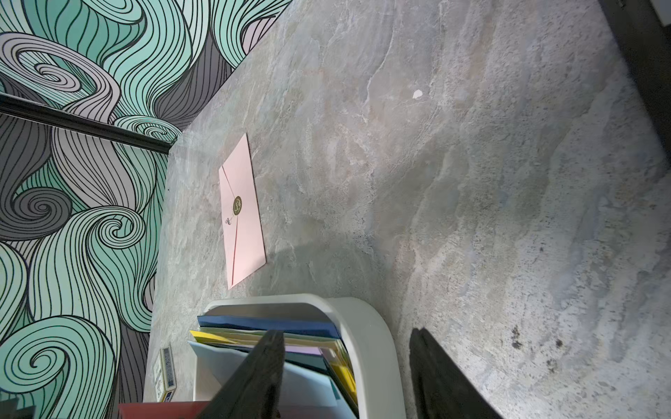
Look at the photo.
vector from the fingertips to the pink envelope, camera axes (x right, y up, z backward), in cm?
(-15.0, 0.9, -26.3)
What would the camera-frame (x right, y up, z backward) coordinates of the round gold-green seal be, in cm, if you shifted the origin to the gripper's fingertips?
(-17.6, 5.9, -29.6)
